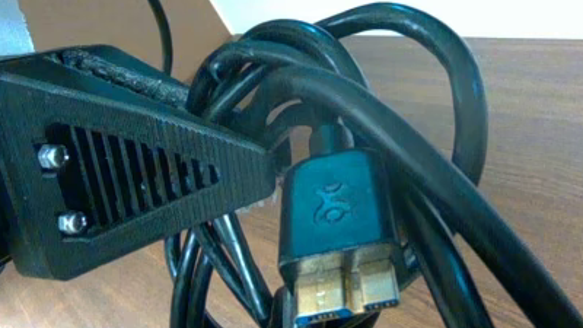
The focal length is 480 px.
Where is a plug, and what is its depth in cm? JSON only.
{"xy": [337, 239], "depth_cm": 7.9}
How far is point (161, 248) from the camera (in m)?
0.707
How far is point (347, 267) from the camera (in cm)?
8.1
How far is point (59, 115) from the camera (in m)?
0.128
